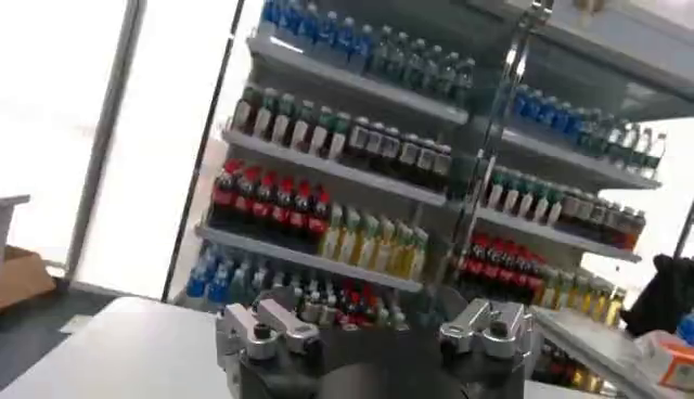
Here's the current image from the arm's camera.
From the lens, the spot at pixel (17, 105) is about 1.731 m away.
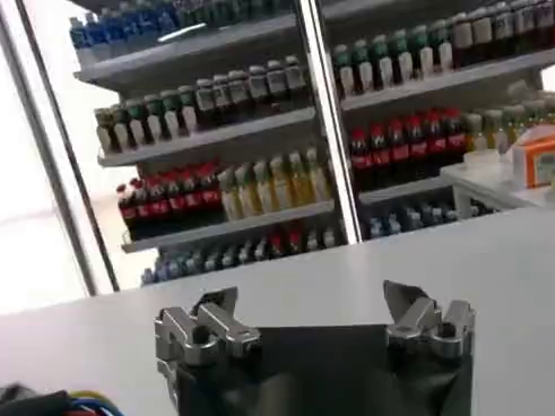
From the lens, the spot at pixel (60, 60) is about 2.112 m away.
